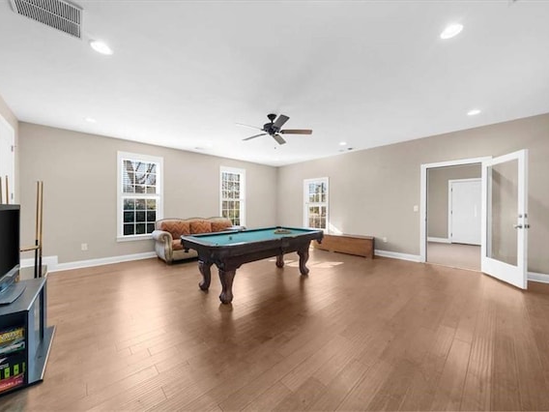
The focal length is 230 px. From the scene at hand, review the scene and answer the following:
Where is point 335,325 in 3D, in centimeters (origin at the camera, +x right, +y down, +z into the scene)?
(61, 120, 232)

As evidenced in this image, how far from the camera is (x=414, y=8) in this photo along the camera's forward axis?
1646 mm

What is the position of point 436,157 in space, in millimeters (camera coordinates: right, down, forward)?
(3257, -980, 4663)

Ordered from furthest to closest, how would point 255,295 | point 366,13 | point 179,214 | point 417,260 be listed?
point 179,214
point 417,260
point 255,295
point 366,13

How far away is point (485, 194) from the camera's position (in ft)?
12.9

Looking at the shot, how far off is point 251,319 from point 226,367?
739 mm

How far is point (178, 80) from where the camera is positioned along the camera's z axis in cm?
261

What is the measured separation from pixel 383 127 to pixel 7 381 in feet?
17.1

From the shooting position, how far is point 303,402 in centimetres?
140

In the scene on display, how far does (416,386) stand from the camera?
5.02ft

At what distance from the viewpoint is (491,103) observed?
126 inches

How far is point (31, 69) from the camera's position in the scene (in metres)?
2.40

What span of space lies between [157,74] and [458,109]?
408cm

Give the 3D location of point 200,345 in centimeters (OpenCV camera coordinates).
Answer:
(-63, 120, 198)

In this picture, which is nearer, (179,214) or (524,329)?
(524,329)

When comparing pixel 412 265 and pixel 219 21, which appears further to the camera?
pixel 412 265

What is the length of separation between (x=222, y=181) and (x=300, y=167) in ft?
8.06

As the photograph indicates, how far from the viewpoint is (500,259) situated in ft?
12.1

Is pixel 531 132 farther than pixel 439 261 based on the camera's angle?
No

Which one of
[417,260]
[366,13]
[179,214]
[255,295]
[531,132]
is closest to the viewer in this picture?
[366,13]

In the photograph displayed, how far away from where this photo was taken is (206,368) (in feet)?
5.59

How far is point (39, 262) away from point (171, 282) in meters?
1.82

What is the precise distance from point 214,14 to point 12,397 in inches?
114
